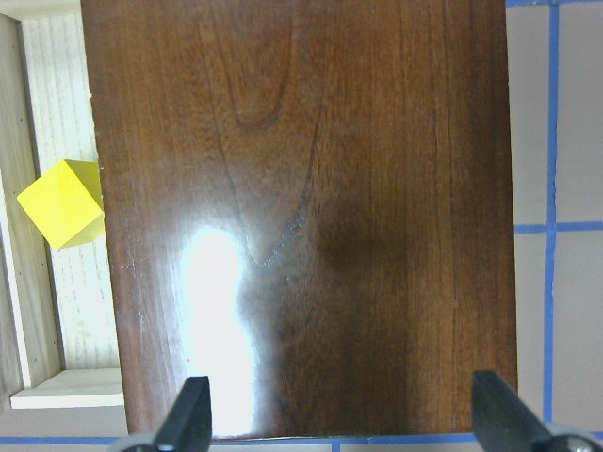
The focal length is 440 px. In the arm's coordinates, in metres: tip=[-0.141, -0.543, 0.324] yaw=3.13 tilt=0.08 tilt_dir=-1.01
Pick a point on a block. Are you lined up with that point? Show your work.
Block: pixel (61, 202)
Spot straight below the gripper: (333, 308)
Gap right in the picture ≈ -0.201 m
Gap up in the picture ≈ 0.073 m
Picture right, in the arm's axes = (cos(yaw), sin(yaw)) = (cos(3.13), sin(3.13)) = (-1.000, 0.012)
Picture up, in the arm's axes = (-sin(yaw), cos(yaw)) = (-0.012, -1.000)
Move = gap right × picture right + gap up × picture up = -0.201 × (-1.000, 0.012) + 0.073 × (-0.012, -1.000) = (0.200, -0.075) m
Target = tip + move = (-0.141, -0.543) + (0.200, -0.075) = (0.059, -0.618) m
Distance to move = √(0.200² + (-0.075)²) = 0.214 m
Lined up (within 0.02 m)? 0.214 ≥ 0.02, so no
